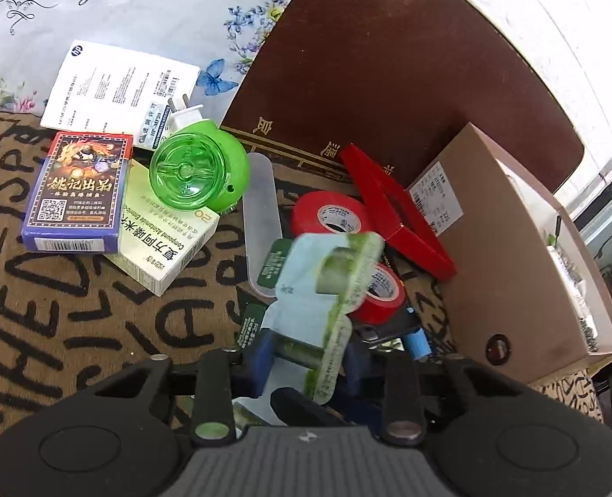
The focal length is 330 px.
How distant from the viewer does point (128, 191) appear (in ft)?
0.606

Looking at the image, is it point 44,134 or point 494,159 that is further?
point 494,159

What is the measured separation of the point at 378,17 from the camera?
0.717 feet

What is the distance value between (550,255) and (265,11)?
0.286 m

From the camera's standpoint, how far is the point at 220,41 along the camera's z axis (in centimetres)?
21.7

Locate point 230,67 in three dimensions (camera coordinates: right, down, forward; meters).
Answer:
(-0.063, -0.152, 0.238)

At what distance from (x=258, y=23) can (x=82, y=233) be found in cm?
20.0

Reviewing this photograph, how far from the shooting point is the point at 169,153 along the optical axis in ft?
0.537

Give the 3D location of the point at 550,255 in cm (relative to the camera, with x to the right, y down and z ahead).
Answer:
(18.1, 0.4, 19.3)

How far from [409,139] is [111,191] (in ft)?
0.946

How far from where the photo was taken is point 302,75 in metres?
0.256

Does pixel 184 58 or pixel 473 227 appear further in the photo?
pixel 473 227

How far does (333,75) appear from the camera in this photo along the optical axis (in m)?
0.260

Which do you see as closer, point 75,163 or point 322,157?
point 75,163

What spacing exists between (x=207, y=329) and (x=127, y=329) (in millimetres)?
47

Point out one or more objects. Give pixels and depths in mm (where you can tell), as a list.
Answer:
- red box (395, 214)
- brown carton (509, 257): 230 mm
- medicine box (168, 240): 178 mm
- card box (75, 193): 147 mm
- clear flat case (259, 222)

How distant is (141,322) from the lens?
16.1 centimetres

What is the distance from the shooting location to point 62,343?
5.08 inches
